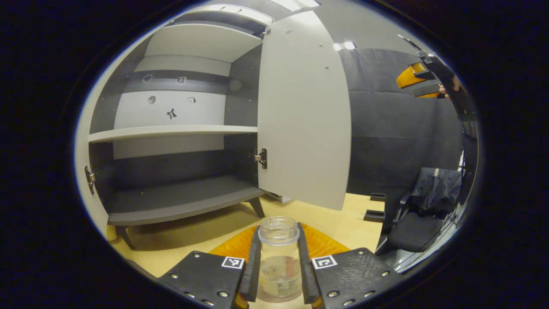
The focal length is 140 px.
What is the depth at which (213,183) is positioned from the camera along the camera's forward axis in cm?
43.7

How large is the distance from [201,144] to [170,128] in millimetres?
294

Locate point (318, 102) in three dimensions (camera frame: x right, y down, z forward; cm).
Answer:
(8.6, -12.0, 23.8)

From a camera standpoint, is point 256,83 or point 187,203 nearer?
point 187,203

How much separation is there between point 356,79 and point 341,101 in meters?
1.006

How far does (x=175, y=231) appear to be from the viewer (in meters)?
0.279

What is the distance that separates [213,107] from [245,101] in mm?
200

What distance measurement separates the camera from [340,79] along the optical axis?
0.194 meters

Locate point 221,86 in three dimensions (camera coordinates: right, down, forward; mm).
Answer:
(-243, -368, 516)

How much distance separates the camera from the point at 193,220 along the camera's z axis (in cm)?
36.4

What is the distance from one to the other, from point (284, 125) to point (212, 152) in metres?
0.357

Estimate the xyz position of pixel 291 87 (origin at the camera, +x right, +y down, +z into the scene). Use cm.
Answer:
(3.7, -18.2, 27.5)

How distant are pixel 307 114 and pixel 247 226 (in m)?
0.391

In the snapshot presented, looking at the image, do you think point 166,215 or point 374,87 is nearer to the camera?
point 166,215

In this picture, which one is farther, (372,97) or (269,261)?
(372,97)

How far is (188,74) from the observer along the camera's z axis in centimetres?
39.4

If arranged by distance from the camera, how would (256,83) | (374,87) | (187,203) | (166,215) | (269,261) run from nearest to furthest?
1. (269,261)
2. (166,215)
3. (187,203)
4. (256,83)
5. (374,87)

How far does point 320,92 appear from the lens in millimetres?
230

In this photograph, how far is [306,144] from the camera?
0.896ft

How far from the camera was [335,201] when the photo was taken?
0.240 m

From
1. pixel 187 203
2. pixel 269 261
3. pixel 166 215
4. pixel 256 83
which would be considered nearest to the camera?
pixel 269 261

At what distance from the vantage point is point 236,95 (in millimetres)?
466

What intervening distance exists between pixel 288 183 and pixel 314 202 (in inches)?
3.19
